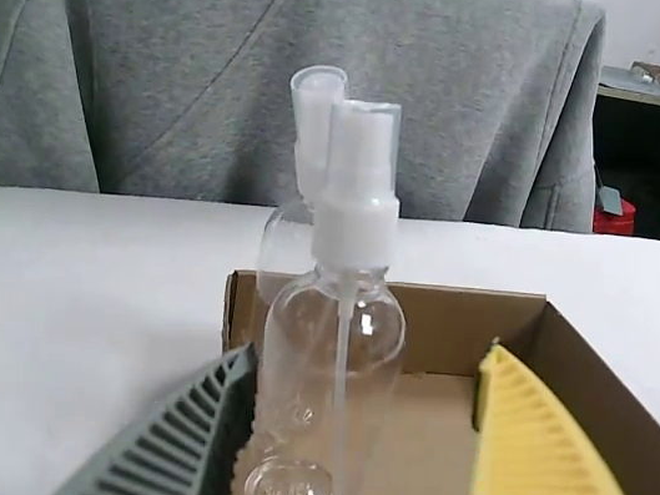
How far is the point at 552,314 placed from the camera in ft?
0.897

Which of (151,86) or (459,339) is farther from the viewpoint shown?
(151,86)

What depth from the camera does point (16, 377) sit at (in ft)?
0.774

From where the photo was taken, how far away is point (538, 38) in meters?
0.418

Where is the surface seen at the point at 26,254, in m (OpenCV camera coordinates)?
(-0.171, 0.004, 0.312)

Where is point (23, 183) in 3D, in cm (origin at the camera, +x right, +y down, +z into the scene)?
(-21.9, -4.6, 39.5)

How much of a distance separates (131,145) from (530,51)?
301 mm

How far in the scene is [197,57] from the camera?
37.7cm

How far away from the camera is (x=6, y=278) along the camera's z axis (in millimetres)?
292

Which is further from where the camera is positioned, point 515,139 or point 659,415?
point 515,139

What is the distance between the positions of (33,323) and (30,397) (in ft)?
0.160

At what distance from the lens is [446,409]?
26.0cm

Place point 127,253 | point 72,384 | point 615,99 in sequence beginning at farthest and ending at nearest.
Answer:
point 615,99, point 127,253, point 72,384

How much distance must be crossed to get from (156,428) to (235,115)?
13.35 inches

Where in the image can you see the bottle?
(330, 318)

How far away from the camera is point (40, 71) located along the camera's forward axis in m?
0.361

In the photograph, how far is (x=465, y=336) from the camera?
0.275m

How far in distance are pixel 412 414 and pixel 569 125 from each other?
31.3 centimetres
